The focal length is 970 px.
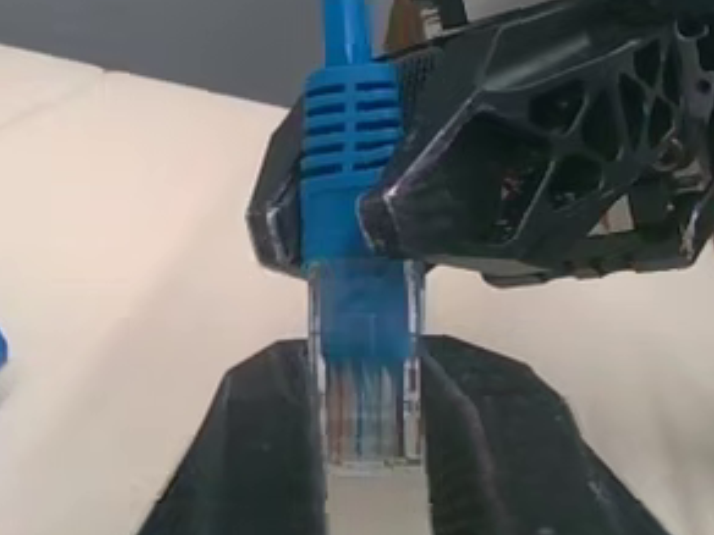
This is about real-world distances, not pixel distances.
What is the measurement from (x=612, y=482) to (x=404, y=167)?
43mm

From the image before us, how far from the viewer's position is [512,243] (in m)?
0.123

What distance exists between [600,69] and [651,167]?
26 millimetres

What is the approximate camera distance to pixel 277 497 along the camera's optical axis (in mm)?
69

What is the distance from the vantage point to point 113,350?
0.331m

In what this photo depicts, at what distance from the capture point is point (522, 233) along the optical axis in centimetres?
12.4

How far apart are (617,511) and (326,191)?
4.6cm

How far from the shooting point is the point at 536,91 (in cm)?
11.9

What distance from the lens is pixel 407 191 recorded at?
0.335 ft

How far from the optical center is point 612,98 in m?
0.130

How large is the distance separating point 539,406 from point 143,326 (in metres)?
0.284

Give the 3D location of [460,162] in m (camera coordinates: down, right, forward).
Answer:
(-0.012, 0.011, 0.110)

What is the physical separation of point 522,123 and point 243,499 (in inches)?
2.57

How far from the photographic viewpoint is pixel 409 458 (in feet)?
0.318

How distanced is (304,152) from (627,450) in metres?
0.268

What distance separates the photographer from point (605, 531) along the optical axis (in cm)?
6.7

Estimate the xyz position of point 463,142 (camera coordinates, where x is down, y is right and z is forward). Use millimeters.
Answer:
(-14, 12, 110)

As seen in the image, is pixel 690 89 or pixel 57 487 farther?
pixel 57 487

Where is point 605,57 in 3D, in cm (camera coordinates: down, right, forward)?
(-2.7, 3.2, 12.7)
